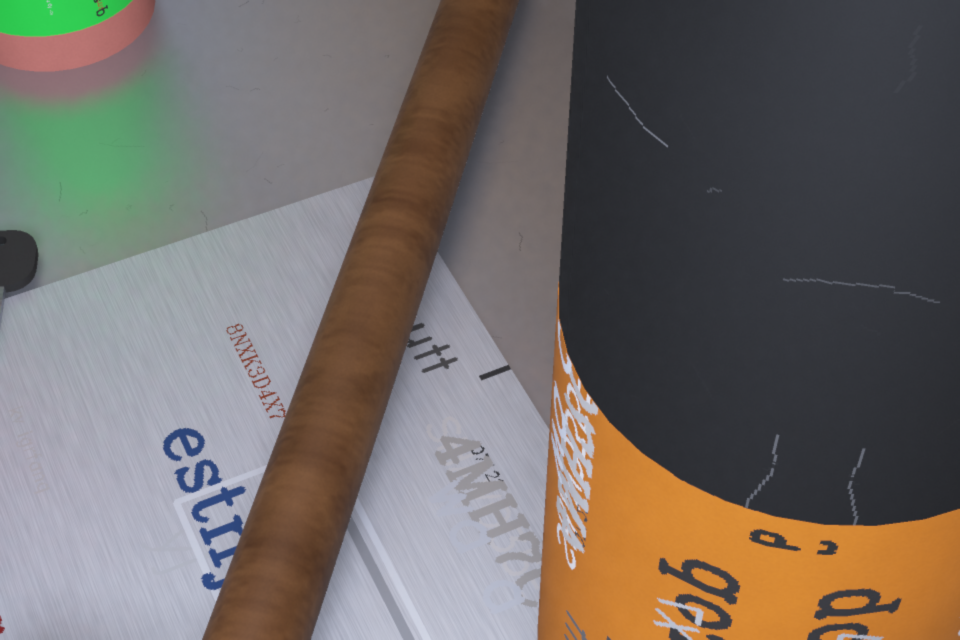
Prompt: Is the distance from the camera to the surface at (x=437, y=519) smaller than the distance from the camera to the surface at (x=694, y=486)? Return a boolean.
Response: False

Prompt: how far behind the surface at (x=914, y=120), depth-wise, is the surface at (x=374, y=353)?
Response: It's 25.1cm farther away.

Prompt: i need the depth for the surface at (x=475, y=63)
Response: I'd estimate 51.9cm.

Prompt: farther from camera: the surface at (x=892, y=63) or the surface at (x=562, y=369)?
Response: The surface at (x=562, y=369) is further.

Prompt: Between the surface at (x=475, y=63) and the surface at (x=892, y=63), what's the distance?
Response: They're about 33.5cm apart.

